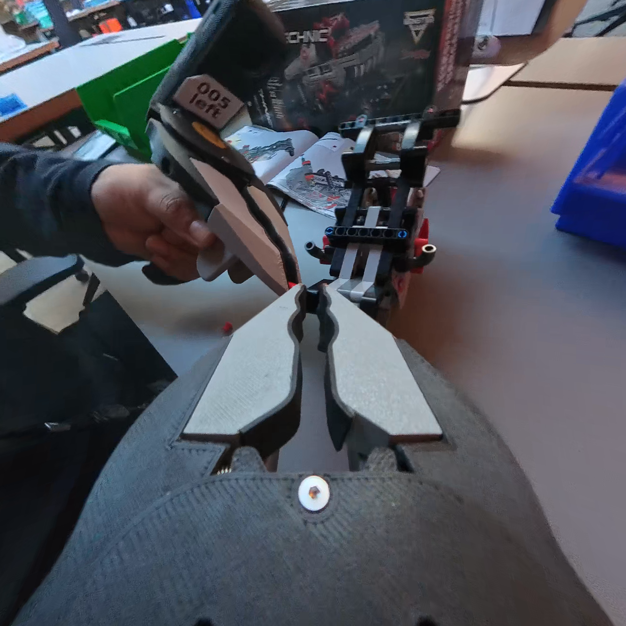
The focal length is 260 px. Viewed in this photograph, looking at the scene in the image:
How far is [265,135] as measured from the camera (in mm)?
451

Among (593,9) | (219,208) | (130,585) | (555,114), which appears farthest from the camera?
(593,9)

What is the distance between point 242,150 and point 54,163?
28.3cm

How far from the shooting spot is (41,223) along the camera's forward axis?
0.218 metres

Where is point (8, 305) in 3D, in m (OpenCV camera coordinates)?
(-0.462, -0.011, 0.399)

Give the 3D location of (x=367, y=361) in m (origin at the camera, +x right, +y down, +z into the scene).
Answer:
(0.018, 0.016, 0.086)

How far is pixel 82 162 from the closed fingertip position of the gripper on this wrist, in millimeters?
217

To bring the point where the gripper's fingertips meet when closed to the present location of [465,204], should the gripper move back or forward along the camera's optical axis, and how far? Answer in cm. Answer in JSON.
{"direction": "forward", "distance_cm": 12.2}

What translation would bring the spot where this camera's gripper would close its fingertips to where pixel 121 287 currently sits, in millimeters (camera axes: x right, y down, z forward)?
(-231, -17, 165)

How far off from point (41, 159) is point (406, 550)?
340mm

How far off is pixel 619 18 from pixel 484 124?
2.487 metres

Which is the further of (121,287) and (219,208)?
(121,287)

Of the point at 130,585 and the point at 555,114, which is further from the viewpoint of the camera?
the point at 555,114

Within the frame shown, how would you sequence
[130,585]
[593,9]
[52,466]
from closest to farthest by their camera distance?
[130,585]
[52,466]
[593,9]

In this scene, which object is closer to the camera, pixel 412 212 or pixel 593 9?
pixel 412 212

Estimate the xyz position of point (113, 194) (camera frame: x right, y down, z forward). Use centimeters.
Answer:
(-14.6, -8.7, 19.3)

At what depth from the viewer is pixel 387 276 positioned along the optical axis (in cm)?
15.9

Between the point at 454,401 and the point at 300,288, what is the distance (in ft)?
0.258

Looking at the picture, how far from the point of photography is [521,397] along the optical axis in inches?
6.74

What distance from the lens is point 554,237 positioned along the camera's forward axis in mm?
231

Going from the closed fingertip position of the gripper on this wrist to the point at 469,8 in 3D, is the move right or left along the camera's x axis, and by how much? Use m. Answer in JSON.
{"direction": "right", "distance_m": 0.151}

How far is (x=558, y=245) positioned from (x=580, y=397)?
134 mm

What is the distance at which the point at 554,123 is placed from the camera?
1.038 feet

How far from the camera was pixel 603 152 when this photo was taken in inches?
8.08

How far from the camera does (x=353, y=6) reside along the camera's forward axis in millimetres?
264

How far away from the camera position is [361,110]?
33.4 cm

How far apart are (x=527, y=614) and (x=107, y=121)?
2.551ft
